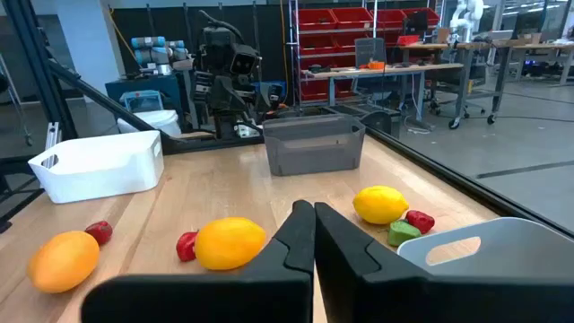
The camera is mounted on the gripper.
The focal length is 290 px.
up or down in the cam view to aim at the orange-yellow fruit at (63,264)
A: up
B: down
B: down

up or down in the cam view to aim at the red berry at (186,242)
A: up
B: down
B: down

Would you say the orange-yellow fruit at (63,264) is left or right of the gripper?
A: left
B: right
A: left

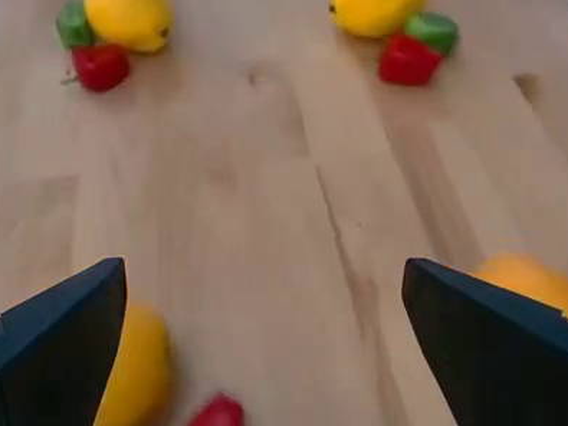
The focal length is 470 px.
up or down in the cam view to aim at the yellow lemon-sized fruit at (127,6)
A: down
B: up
B: up

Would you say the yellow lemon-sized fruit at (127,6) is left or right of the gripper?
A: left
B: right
A: left

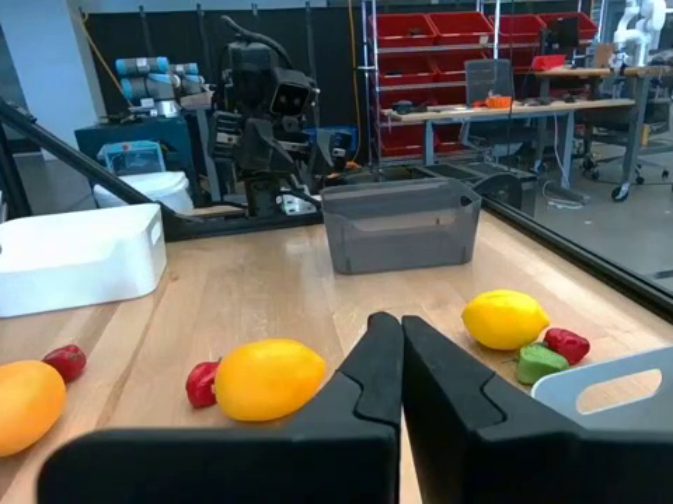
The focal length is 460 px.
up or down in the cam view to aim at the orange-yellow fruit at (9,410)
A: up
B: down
B: down

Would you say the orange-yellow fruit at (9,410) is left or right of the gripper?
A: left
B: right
A: left

